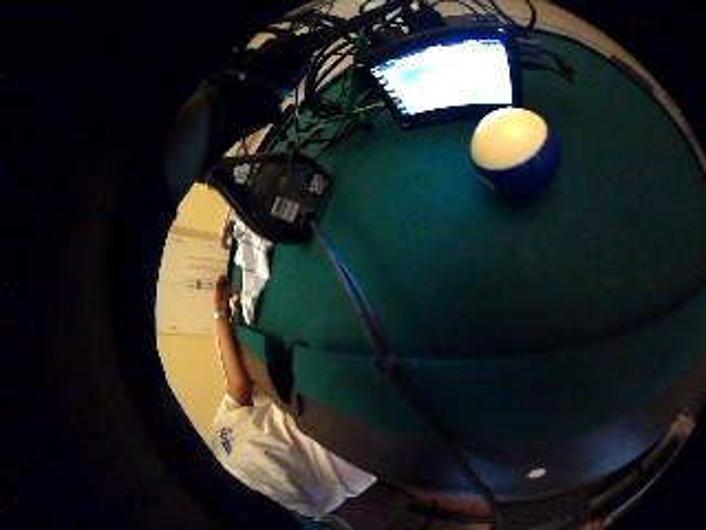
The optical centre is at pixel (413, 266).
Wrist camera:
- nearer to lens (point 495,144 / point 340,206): point 495,144
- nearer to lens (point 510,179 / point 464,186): point 510,179
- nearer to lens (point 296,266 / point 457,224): point 457,224
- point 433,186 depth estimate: 6 inches
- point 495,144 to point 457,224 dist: 3 inches
